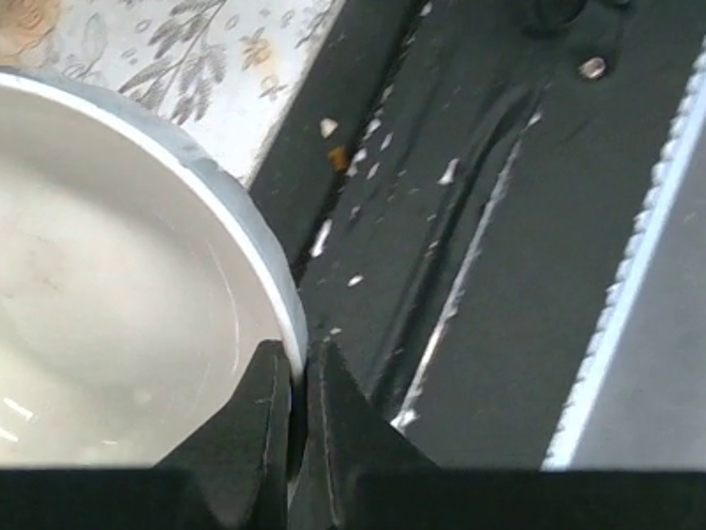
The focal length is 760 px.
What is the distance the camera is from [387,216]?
311 mm

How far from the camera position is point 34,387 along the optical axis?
187mm

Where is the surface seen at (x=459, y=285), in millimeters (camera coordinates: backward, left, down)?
(-309, -43, 8)

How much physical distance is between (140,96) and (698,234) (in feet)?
0.784

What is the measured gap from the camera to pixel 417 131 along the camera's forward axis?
316 mm

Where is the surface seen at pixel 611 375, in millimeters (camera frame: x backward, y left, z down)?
(-312, -104, 45)

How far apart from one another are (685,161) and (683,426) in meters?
0.110

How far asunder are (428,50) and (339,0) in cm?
4.3

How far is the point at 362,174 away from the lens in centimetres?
31.1

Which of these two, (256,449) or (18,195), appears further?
(18,195)

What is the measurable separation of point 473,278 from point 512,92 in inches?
3.19

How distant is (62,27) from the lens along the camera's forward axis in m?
0.305

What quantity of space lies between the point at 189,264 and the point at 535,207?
183mm

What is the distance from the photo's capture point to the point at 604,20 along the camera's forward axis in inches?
12.92

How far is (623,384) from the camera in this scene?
31.2 centimetres

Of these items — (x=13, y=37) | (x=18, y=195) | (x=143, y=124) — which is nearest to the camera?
(x=143, y=124)

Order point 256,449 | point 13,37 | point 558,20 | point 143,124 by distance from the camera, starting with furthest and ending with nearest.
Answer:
1. point 558,20
2. point 13,37
3. point 143,124
4. point 256,449

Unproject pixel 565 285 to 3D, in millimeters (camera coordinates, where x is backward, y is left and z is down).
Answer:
(-313, -86, 8)

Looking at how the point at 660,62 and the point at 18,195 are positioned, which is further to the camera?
the point at 660,62

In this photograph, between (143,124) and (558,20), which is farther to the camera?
(558,20)

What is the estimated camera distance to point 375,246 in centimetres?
30.9

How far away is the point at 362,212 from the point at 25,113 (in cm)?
17.7

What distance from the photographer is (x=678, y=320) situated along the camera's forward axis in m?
0.318
